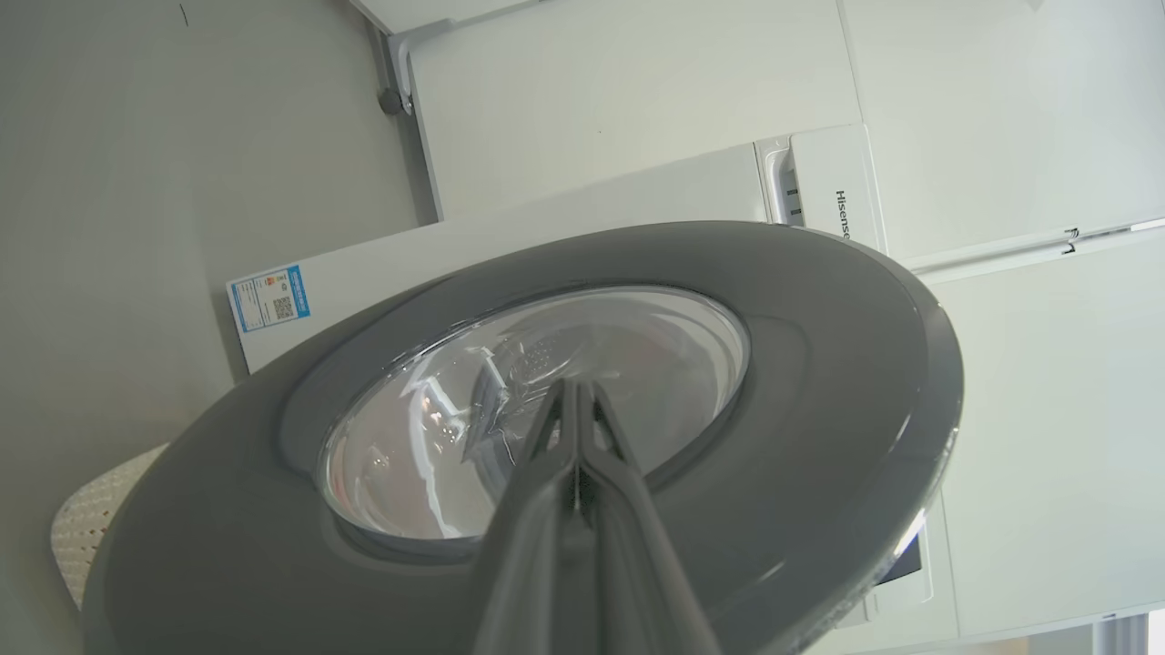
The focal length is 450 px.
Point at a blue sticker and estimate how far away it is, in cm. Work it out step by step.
Pixel: (269, 297)
Opposite edges: (234, 307), (304, 289)
Span in the image = √((304 − 234)² + (307 − 289)²) = 72 px
Real span ≈ 8.8 cm
Depth = focal length × real span / span in the image = 450 × 8.8 / 72 = 55.0 cm
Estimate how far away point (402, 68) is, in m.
1.047
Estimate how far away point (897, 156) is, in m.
0.934
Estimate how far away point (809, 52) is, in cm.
94.6
